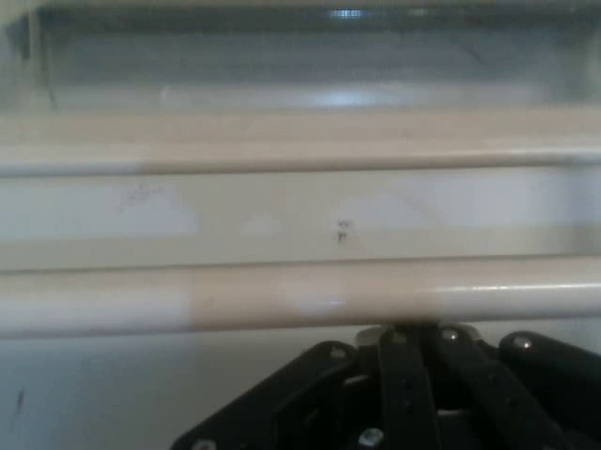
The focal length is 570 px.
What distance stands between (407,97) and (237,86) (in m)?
0.105

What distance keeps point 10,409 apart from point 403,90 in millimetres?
277

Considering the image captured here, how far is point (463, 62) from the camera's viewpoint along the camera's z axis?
14.30 inches

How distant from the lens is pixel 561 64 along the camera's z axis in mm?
368

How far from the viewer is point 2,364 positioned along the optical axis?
273 mm

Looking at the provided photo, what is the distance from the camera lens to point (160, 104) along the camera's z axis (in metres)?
0.353

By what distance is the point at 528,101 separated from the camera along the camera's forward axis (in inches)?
14.06

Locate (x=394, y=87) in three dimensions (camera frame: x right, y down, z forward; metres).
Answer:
(0.059, -0.086, 0.357)

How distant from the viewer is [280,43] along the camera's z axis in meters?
0.358

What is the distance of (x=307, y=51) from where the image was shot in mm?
359

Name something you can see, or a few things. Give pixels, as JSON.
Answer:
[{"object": "handle", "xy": [301, 294]}]

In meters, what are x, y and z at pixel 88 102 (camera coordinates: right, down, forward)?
(-0.129, -0.074, 0.348)

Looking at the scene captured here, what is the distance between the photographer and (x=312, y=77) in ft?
1.169
